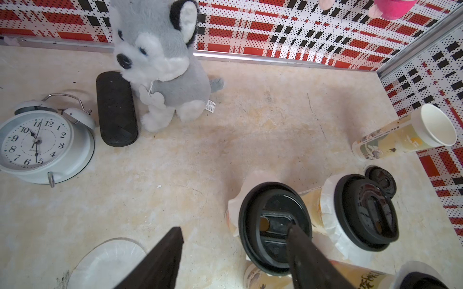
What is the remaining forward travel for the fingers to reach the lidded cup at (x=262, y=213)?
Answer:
Along the gripper's pointing direction, the lidded cup at (x=262, y=213) lies ahead of the fingertips by 2.3 in.
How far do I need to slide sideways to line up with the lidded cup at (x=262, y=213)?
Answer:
The left/right gap between the gripper fingers and the lidded cup at (x=262, y=213) measures 1.2 in right.
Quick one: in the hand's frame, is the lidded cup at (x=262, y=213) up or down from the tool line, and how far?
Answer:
The gripper's vertical error to the lidded cup at (x=262, y=213), expressed in its own frame, is 2.0 in down.
